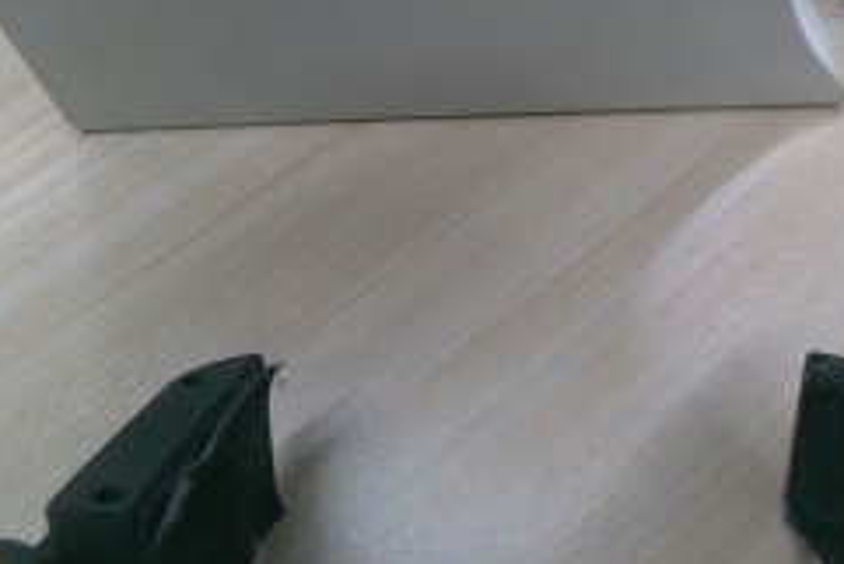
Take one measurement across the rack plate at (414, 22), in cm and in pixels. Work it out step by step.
True span ≈ 12.8 cm
Opposite edges: (5, 33), (817, 33)
Span in pixels = 817 − 5 = 812 px
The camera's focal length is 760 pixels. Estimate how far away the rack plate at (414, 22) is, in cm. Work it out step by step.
Distance = focal length × true span ÷ span in pixels = 760 × 12.8 ÷ 812 = 12.0 cm
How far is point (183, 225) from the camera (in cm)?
13.0
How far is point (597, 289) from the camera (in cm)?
12.3
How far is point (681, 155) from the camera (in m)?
0.134
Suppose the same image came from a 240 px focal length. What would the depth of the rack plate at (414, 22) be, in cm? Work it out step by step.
Distance = focal length × true span ÷ span in pixels = 240 × 12.8 ÷ 812 = 3.8 cm
